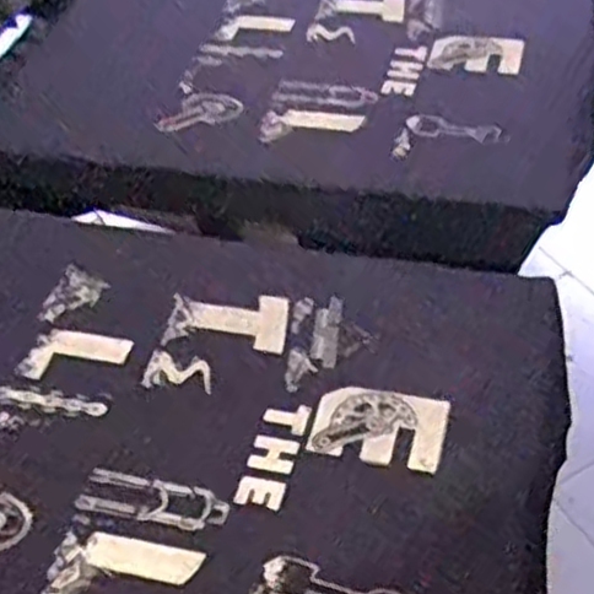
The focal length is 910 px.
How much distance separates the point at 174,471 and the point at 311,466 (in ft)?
0.318

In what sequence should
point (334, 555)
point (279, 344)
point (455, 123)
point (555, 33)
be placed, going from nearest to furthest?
point (334, 555) → point (279, 344) → point (455, 123) → point (555, 33)

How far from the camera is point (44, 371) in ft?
2.330

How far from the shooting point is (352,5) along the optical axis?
1016mm

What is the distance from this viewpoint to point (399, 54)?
3.124 ft

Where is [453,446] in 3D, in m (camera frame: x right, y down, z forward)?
(0.112, 0.106, 0.640)

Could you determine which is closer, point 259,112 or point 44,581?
point 44,581

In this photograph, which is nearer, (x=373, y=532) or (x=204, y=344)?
(x=373, y=532)

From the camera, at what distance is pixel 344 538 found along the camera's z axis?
596mm

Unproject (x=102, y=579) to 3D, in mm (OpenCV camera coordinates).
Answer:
(-128, 186, 588)

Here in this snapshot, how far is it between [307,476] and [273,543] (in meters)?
0.055

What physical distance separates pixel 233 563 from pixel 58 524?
0.419 ft

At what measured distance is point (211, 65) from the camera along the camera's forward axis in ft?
3.122

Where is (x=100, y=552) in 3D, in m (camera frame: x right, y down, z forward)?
(-0.132, 0.171, 0.601)

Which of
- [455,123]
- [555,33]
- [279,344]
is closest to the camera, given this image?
[279,344]

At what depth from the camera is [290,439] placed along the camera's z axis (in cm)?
64.7

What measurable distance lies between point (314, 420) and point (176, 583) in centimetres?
15.3

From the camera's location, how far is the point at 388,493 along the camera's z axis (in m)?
0.615

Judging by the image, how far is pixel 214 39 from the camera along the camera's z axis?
995 mm

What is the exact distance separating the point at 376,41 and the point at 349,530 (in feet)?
1.855

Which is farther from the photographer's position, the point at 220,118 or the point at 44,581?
the point at 220,118

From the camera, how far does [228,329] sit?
721 mm

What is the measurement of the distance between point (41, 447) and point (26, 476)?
0.025 meters
